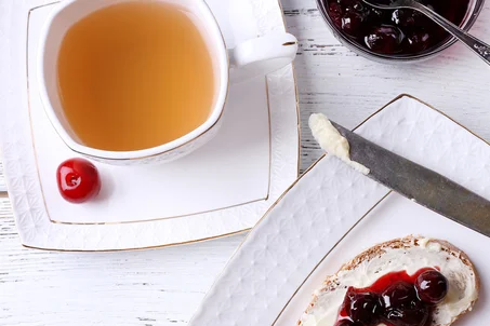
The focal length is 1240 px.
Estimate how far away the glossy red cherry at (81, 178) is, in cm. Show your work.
Opposite edges: (77, 157), (77, 203)
True size ≈ 2.3 cm
Size in pixels = 203 - 157 = 46 px
Distance = focal length × true size / size in pixels = 1240 × 2.3 / 46 = 62.0 cm
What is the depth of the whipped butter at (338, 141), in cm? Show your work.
Opposite edges: (310, 114), (366, 175)
True size ≈ 4.1 cm
Size in pixels = √((366 - 310)² + (175 - 114)²) = 83 px
Distance = focal length × true size / size in pixels = 1240 × 4.1 / 83 = 61.3 cm
